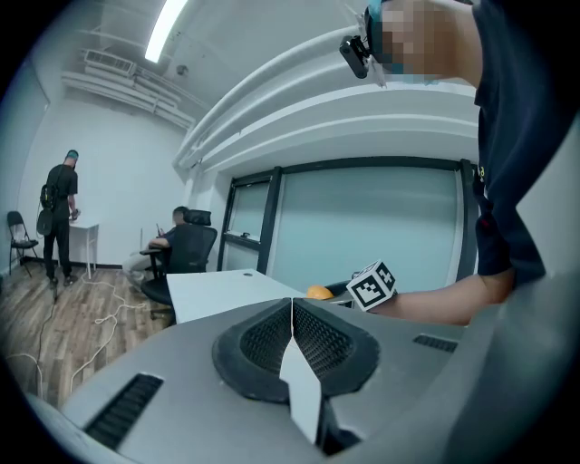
Q1. Ranking the point at (292,275) and the fruit by distance from the camera, which comes out farther?
A1. The point at (292,275)

Q2. How far is the point at (330,249) from where the picture was taken? No need to be exact.
A2. 114 centimetres

